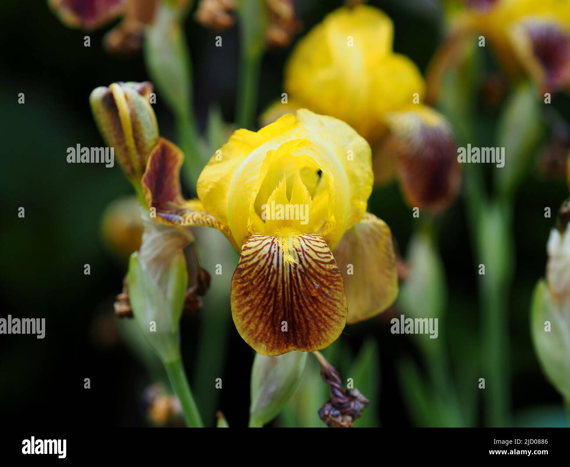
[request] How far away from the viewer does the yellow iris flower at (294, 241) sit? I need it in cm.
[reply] 40.5 cm
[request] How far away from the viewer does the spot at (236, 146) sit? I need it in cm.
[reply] 42.2 cm
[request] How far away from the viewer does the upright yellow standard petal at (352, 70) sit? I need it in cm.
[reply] 58.7 cm
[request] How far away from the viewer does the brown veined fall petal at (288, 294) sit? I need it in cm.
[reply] 39.5 cm
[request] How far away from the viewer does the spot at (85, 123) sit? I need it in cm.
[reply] 82.4 cm
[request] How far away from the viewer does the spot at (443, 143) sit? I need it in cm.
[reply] 59.8 cm
